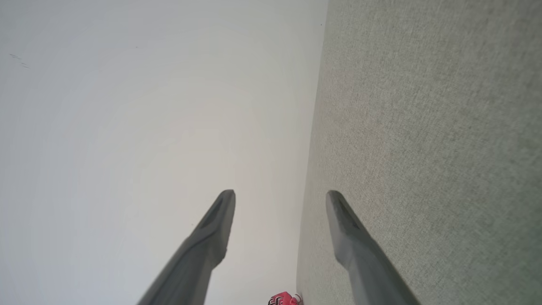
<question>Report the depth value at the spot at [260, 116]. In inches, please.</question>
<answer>It's 24.0 inches away.</answer>
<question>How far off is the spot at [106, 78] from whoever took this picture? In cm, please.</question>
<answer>Maybe 54.6 centimeters.</answer>
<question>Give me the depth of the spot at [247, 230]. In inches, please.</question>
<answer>I'd estimate 30.8 inches.</answer>
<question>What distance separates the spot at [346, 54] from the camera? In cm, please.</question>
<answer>Roughly 23.8 centimeters.</answer>
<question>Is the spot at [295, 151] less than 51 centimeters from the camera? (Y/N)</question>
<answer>N.</answer>
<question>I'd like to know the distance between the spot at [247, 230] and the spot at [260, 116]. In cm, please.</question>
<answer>About 39.7 centimeters.</answer>
